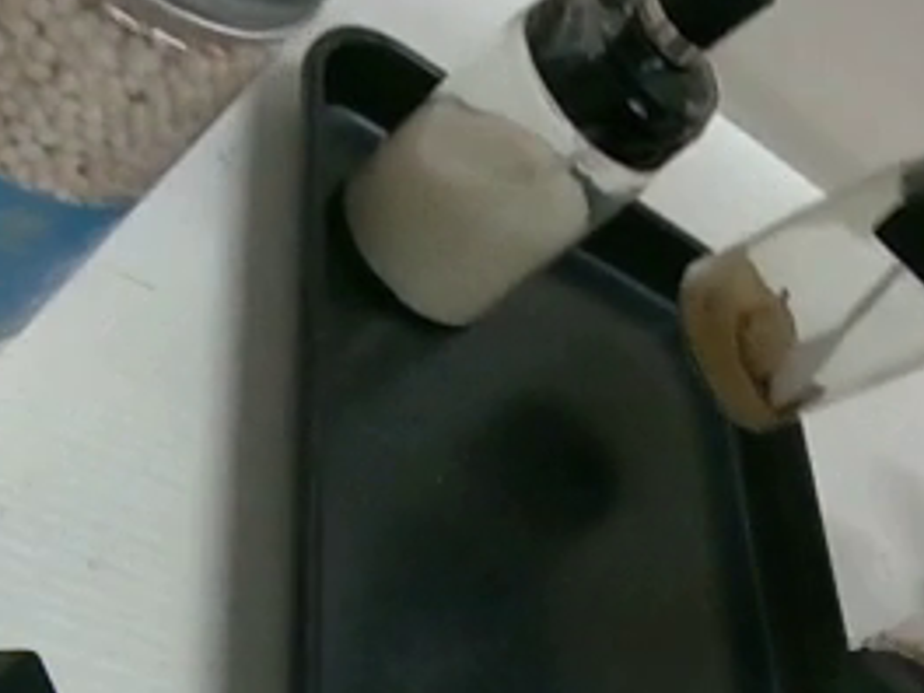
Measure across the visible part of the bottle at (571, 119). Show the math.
True size ≈ 5.8 cm
Endpoints: (501, 40), (636, 192)
Apparent size = √((636 − 501)² + (192 − 40)²) = 203 px
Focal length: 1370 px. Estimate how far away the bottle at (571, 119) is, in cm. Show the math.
Distance from the camera = focal length × true size ÷ apparent size = 1370 × 5.8 ÷ 203 = 39.1 cm
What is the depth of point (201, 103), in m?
0.225
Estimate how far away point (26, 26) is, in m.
0.206
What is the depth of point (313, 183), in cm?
39.5
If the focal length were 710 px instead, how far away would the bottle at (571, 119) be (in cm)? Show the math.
Distance from the camera = focal length × true size ÷ apparent size = 710 × 5.8 ÷ 203 = 20.3 cm
